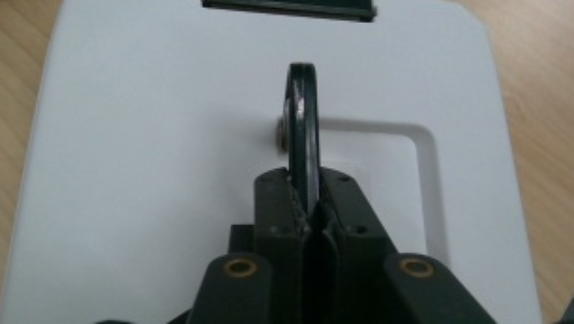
From the camera's point of view, is the surface at column 475, row 235 more than 40 cm away?
no
Am I right that the surface at column 518, row 118 is closer to the camera than the surface at column 113, row 221, or not?
no
How far from the camera would you say the surface at column 154, row 113 is?
16.5 cm
In the actual world, the surface at column 518, row 118 is how far from the surface at column 475, row 235?
9.1 cm
In this picture, how far from the camera is the surface at column 546, row 66?
24.9 cm
Based on this photo, what's the distance between the surface at column 55, row 208 and the surface at column 154, row 113?
5.2 cm
please estimate depth for the surface at column 55, row 208
14.5 cm
How far into the scene is the surface at column 190, row 287, counting from the camera?
13.8 cm
